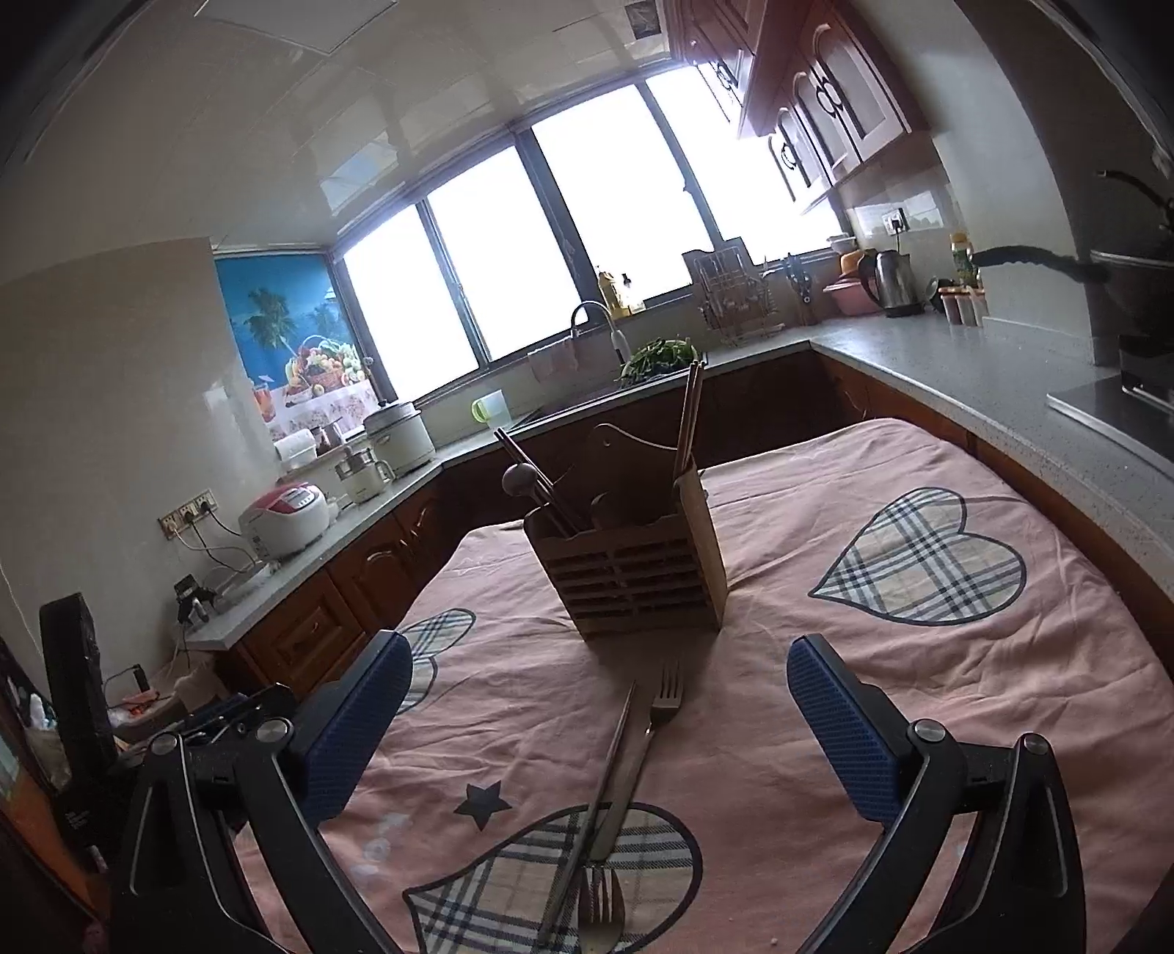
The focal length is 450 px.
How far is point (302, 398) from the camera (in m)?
1.84
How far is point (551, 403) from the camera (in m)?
2.02
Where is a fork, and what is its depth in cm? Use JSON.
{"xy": [666, 704], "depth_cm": 31.2}
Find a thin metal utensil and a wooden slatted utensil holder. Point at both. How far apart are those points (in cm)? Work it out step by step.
Thin metal utensil: pixel (564, 879), depth ≈ 20.0 cm
Wooden slatted utensil holder: pixel (650, 568), depth ≈ 36.8 cm
Difference across the image ≈ 18.3 cm
Depth difference = 36.8 - 20.0 = 16.8 cm
Straight-line distance = √(difference across the image² + depth difference²) = √(18.3² + 16.8²) = 24.8 cm
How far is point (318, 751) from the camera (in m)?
0.06
